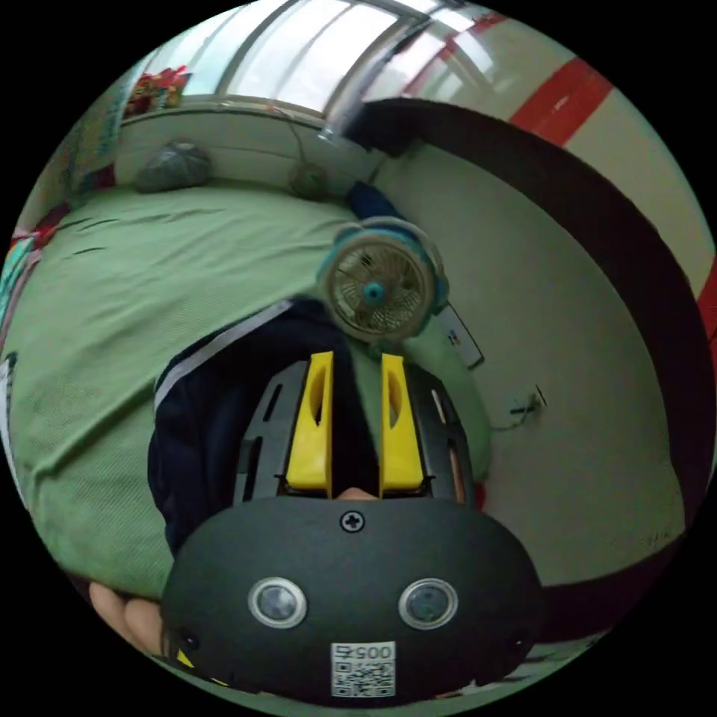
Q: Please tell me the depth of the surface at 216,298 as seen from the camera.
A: 41.7 cm
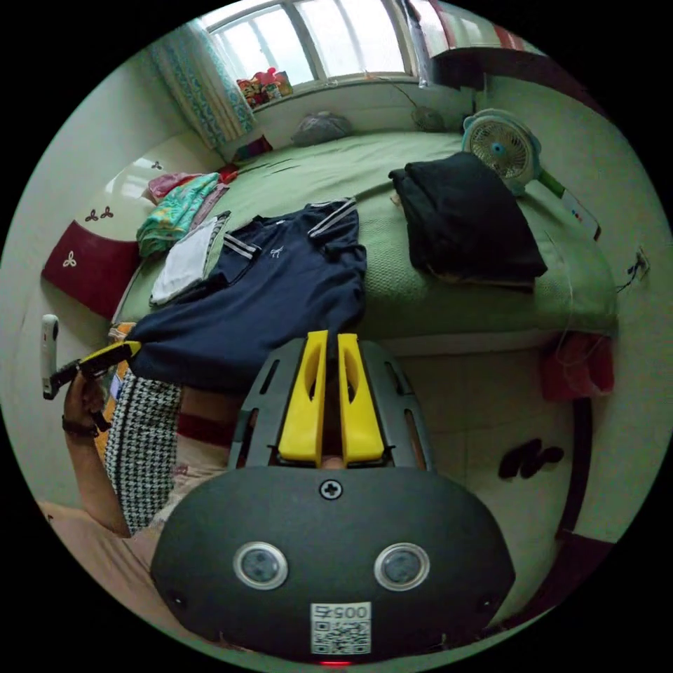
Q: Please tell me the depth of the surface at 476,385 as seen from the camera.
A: 65.7 cm
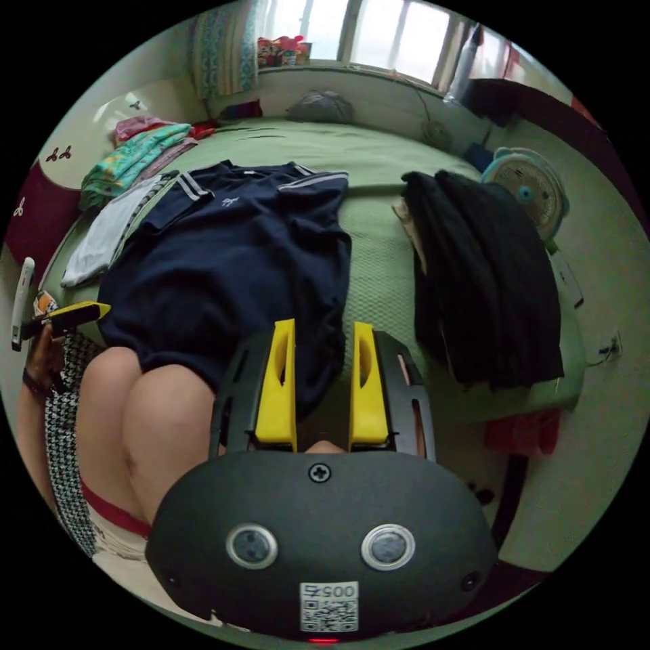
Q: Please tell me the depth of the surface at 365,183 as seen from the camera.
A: 31.9 cm
